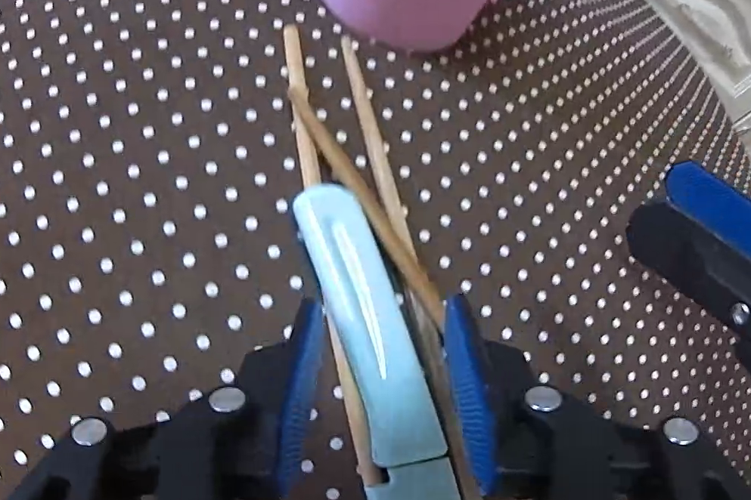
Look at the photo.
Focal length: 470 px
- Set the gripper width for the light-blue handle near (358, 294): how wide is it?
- around 2.1 cm
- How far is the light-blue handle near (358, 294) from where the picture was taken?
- around 14.8 cm
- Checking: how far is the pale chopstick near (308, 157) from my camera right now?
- around 16.9 cm
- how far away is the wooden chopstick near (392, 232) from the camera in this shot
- around 16.4 cm
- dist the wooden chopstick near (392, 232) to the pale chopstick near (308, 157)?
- around 4.1 cm
